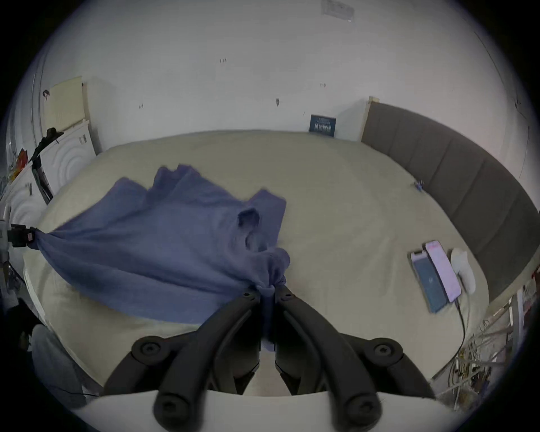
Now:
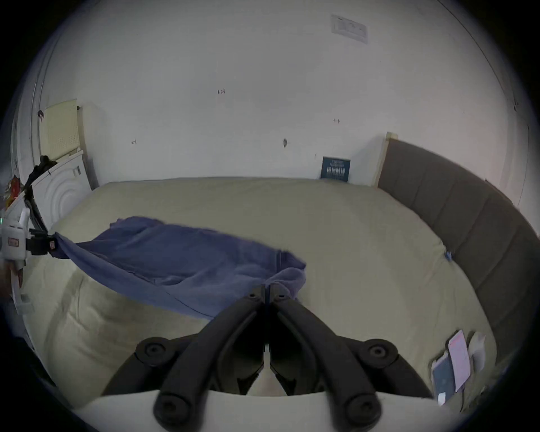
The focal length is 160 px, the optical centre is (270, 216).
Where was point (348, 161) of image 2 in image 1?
[333, 119]
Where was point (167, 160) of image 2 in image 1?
[173, 120]
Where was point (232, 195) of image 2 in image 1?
[232, 139]
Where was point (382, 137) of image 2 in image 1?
[365, 100]
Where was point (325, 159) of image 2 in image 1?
[313, 116]
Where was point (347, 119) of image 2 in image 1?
[332, 84]
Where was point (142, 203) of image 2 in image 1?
[154, 150]
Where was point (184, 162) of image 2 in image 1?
[189, 121]
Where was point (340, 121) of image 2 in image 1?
[326, 85]
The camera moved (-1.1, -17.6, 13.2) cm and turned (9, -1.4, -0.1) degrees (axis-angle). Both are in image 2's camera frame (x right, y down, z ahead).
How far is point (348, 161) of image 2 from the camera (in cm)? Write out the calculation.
Same point in image 1: (333, 119)
Lens distortion: too large to triangulate
Depth ≈ 83.4 cm
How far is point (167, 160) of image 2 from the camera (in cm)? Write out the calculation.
Same point in image 1: (173, 120)
Lens distortion: too large to triangulate
Depth ≈ 81.0 cm
